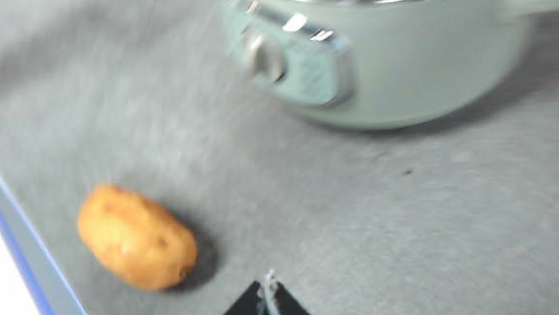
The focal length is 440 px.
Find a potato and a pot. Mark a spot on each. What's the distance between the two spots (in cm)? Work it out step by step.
Potato: pixel (138, 238), depth ≈ 29.8 cm
Pot: pixel (408, 60), depth ≈ 27.7 cm
Offset across the image ≈ 20.9 cm
Depth offset = 29.8 − 27.7 = 2.1 cm
Straight-line distance = √(offset across the image² + depth offset²) = √(20.9² + 2.1²) = 21.0 cm
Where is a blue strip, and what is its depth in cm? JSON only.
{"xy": [18, 255], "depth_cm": 36.7}
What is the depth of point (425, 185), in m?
0.335
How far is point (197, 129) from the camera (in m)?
0.397
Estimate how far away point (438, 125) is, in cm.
35.7
